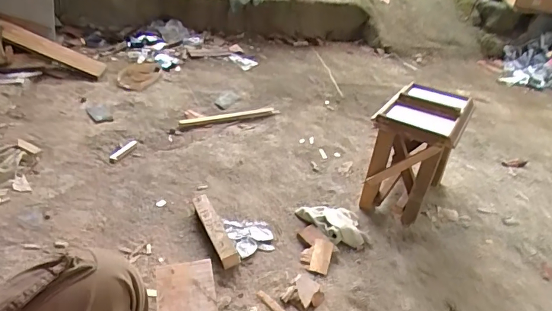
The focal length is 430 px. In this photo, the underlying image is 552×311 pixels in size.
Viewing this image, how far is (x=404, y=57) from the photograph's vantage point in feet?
8.379

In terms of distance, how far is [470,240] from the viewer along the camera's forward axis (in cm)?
123.8

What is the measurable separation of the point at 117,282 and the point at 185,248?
71.0 cm

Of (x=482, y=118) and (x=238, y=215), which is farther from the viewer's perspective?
(x=482, y=118)

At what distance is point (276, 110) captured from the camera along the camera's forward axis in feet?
5.972

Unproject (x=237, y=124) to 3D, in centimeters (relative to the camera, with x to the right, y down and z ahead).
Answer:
(-14.6, -11.8, 162.7)

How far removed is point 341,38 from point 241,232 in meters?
1.966

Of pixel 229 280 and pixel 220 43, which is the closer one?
pixel 229 280

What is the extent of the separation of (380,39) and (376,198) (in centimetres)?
160.4

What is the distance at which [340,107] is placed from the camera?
6.077ft

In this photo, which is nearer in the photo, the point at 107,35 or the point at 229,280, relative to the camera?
the point at 229,280

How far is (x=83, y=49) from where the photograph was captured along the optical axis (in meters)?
2.040

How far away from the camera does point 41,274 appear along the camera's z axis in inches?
14.83

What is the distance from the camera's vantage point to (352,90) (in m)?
2.112

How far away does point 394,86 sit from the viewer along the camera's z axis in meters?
2.195

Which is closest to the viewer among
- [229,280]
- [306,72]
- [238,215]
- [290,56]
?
[229,280]

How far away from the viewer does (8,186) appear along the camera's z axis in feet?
3.817

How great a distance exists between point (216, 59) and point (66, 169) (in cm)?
107.2

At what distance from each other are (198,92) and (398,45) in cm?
133.7

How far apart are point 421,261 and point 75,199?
0.940 metres

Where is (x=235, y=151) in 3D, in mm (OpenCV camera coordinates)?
(-137, -15, 1461)

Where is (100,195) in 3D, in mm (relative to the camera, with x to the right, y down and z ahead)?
(-488, 111, 1195)

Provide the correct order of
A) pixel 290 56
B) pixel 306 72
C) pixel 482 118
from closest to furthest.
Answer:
pixel 482 118 < pixel 306 72 < pixel 290 56
